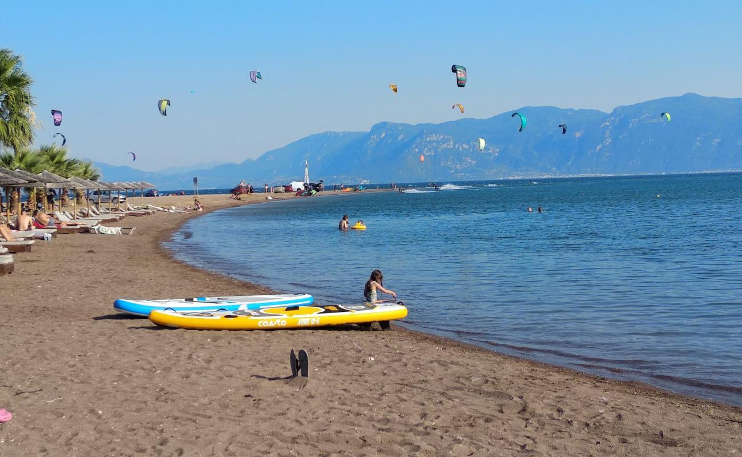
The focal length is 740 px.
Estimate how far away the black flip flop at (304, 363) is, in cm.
778.5
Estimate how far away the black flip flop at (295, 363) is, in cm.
786.3
